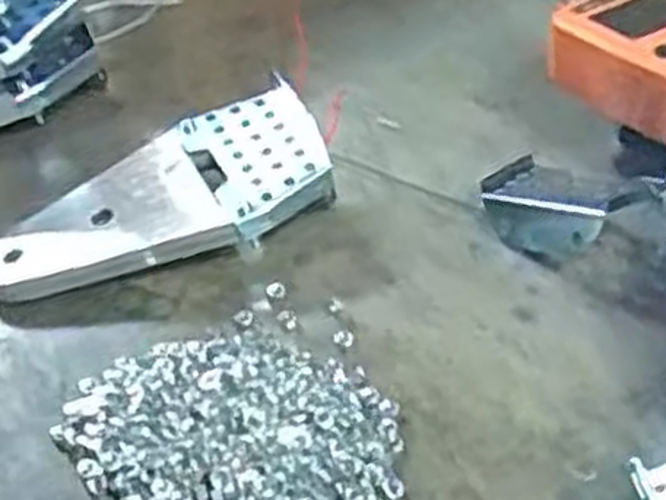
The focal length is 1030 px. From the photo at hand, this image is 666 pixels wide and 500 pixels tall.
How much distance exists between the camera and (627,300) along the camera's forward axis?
0.383m

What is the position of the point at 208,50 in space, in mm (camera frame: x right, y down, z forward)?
(-64, -102, 531)

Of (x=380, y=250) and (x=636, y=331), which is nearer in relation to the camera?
(x=636, y=331)

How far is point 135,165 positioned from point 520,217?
0.519 ft

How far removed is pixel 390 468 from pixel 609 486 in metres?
0.070

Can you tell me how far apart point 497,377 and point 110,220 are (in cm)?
16.3

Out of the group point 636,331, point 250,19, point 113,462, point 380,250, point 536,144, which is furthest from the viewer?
point 250,19

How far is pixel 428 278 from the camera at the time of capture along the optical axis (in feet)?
1.302

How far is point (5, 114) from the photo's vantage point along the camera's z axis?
0.464m

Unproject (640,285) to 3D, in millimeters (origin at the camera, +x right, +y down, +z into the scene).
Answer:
(118, 14, 388)

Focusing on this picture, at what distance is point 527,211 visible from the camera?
1.334 feet

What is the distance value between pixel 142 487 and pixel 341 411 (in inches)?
2.69

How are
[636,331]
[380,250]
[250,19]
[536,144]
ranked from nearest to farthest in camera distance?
1. [636,331]
2. [380,250]
3. [536,144]
4. [250,19]

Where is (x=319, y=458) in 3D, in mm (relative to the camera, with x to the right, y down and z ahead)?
(-4, 67, 327)

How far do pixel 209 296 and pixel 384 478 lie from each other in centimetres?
11.0

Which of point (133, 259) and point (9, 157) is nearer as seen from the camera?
point (133, 259)

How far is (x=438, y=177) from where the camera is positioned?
44.4 cm

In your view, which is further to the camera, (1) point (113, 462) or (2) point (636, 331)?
(2) point (636, 331)

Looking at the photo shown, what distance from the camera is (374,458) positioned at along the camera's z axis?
0.331 meters

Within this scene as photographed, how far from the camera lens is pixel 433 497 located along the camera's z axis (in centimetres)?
32.3

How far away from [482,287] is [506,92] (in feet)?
0.424

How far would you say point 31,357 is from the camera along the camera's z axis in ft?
1.234

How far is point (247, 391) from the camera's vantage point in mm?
342
